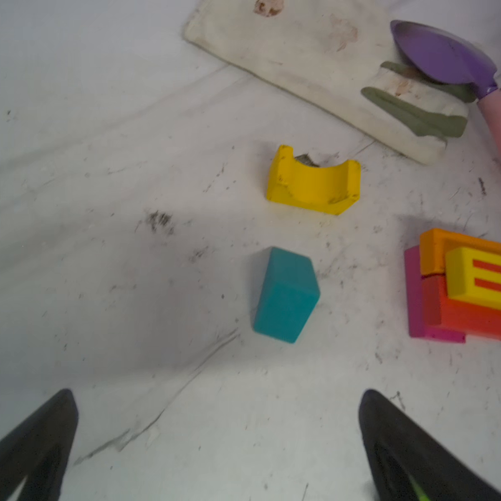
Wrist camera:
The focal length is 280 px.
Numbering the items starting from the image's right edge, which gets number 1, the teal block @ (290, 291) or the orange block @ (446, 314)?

The orange block

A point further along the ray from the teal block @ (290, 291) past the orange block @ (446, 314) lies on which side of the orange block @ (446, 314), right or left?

Right

